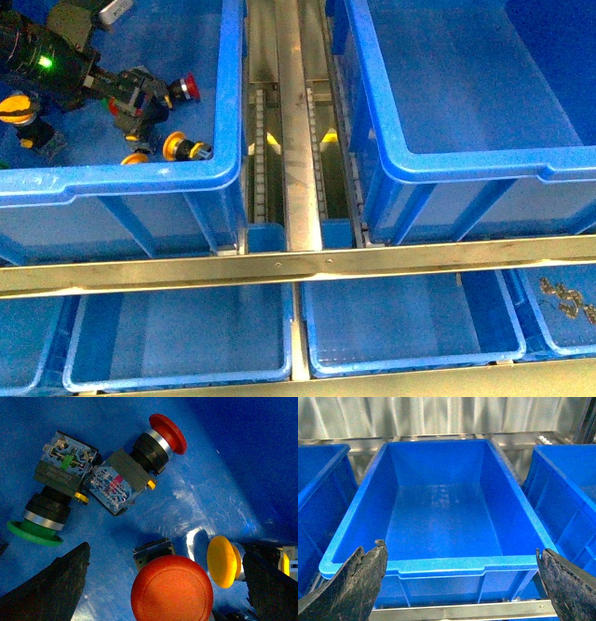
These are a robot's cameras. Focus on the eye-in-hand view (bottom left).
move needed by the fingertips to reach the upright red button @ [172, 590], gripper frame
Use cm. Count right and up and forward as positive.
Answer:
(0.2, -0.2, -2.4)
